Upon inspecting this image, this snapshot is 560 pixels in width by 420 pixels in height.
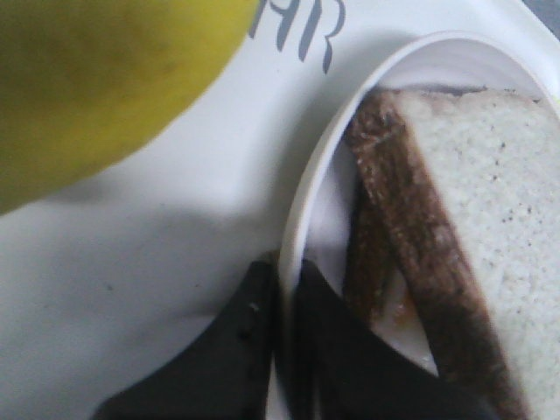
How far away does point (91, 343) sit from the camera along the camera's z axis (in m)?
0.10

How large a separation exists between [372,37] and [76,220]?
0.462ft

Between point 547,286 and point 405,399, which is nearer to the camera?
point 405,399

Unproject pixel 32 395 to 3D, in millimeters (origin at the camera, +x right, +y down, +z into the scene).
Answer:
(-54, 44, 93)

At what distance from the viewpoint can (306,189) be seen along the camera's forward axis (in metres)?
0.12

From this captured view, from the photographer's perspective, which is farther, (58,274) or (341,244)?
(341,244)

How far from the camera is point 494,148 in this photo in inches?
5.60

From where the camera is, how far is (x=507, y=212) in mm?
137

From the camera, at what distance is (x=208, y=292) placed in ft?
0.41

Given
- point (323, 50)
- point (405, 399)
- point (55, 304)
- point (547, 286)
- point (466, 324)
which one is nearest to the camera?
point (405, 399)

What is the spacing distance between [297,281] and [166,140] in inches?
2.02

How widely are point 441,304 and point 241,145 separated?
75 millimetres

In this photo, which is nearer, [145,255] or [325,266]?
[145,255]

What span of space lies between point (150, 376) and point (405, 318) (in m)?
0.10

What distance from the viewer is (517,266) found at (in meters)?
0.13

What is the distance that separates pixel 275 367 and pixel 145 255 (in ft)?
0.15

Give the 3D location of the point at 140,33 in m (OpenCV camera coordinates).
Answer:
(-0.018, -0.021, 0.057)

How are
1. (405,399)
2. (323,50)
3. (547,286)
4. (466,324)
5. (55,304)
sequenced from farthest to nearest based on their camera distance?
(323,50)
(547,286)
(466,324)
(55,304)
(405,399)

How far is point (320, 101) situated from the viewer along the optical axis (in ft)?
0.53

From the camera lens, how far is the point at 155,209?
114mm

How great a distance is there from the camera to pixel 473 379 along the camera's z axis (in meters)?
0.12

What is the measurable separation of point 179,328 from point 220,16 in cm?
8.4

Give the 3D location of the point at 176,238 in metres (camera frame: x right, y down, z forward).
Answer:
(-0.029, 0.013, 0.117)
